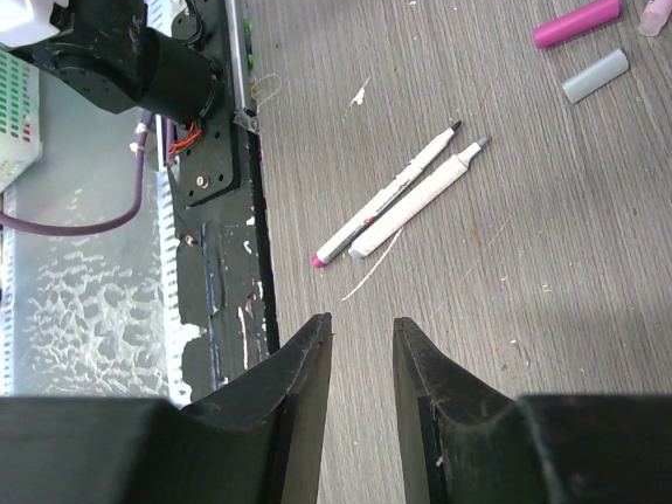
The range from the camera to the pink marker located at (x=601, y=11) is 22.8 cm.
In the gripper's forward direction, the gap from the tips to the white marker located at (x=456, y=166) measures 13.7 cm.
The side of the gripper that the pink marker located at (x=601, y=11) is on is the right.
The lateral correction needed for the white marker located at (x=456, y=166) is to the right.
